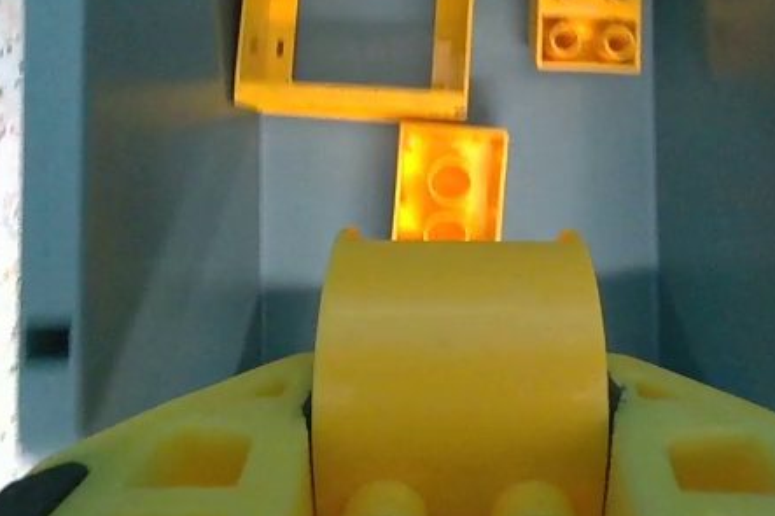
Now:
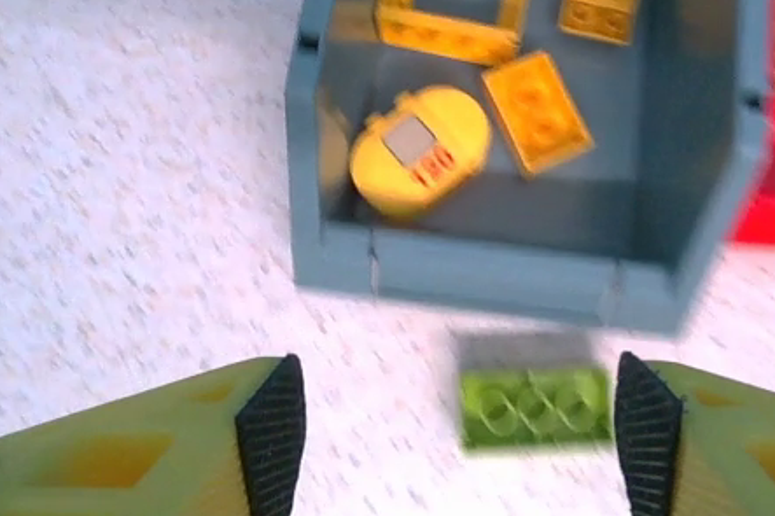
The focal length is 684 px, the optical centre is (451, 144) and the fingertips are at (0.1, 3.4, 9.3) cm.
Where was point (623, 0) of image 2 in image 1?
[623, 1]
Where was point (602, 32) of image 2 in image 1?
[598, 59]
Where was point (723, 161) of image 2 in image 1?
out of view
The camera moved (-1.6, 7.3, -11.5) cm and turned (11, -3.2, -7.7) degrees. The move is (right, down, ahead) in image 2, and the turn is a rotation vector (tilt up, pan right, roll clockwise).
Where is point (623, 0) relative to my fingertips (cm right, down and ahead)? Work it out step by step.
In image 1: (623, 1)
Lens distortion: small
Corrected for the turn = (623, 1) rotated by (-11, 3.2, 7.7) degrees = (670, 159)
Parallax in y = 159 - 0 = 159 px
Pixels from centre = 159 - 144 = 15 px
Depth = (focal length * move down - pixels from centre * move ahead) / parallax = (684 * 7.3 - 15 * (-11.5)) / 159 = (4993.2 - (-172.5)) / 159 = 5165.7 / 159 = 32.5 cm
Right of the camera = (x - centre x) * depth / focal length = (623 - 451) * 32.5 / 684 = 8.2 cm
Down from the camera = (y - centre y) * depth / focal length = (0 - 144) * 32.5 / 684 = -6.8 cm
From the fingertips = (right, down, depth) - fingertips = (8.2, -6.8, 32.5) - (0.1, 3.4, 9.3) = (8.1, -10.2, 23.2) cm
Between the fingers? no
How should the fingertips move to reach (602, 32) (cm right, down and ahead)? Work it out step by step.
In image 1: (598, 59)
Lens distortion: small
Corrected for the turn = (598, 59) rotated by (-11, 3.2, 7.7) degrees = (639, 214)
Parallax in y = 214 - 32 = 182 px
Pixels from centre = 214 - 144 = 70 px
Depth = (focal length * move down - pixels from centre * move ahead) / parallax = (684 * 7.3 - 70 * (-11.5)) / 182 = (4993.2 - (-805)) / 182 = 5798.2 / 182 = 31.9 cm
Right of the camera = (x - centre x) * depth / focal length = (602 - 451) * 31.9 / 684 = 7.0 cm
Down from the camera = (y - centre y) * depth / focal length = (32 - 144) * 31.9 / 684 = -5.2 cm
From the fingertips = (right, down, depth) - fingertips = (7.0, -5.2, 31.9) - (0.1, 3.4, 9.3) = (6.9, -8.6, 22.6) cm
Between the fingers? no
